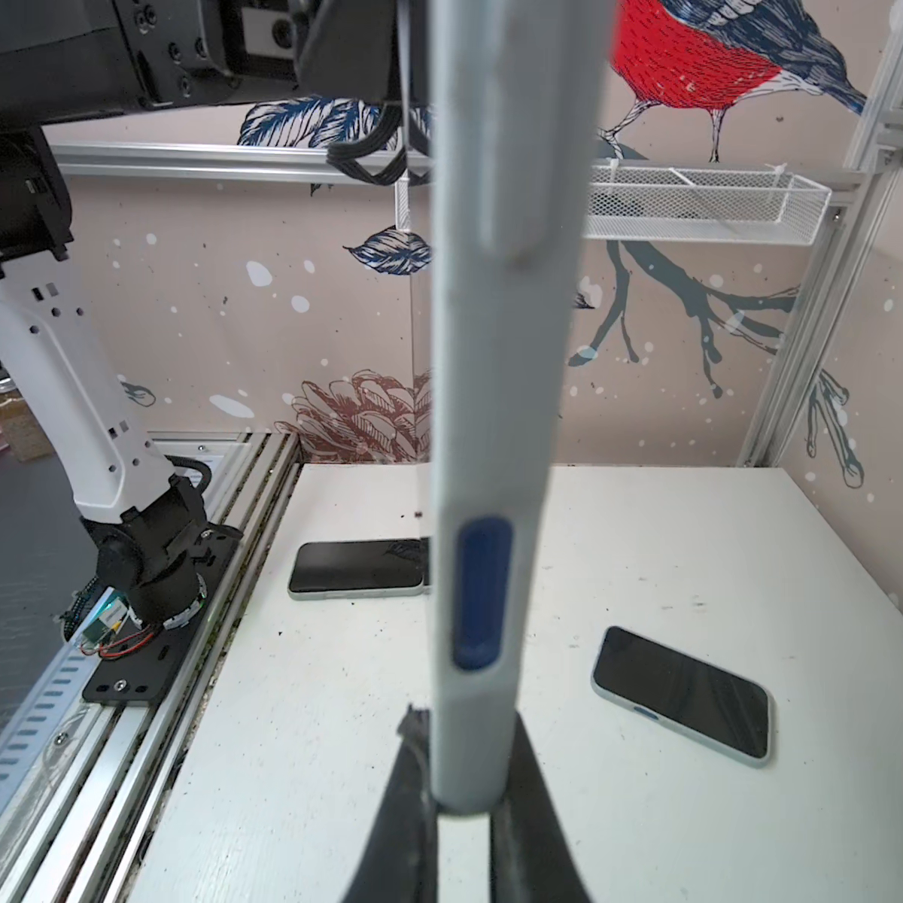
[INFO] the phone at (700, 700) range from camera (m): 0.453
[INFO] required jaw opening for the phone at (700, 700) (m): 0.070
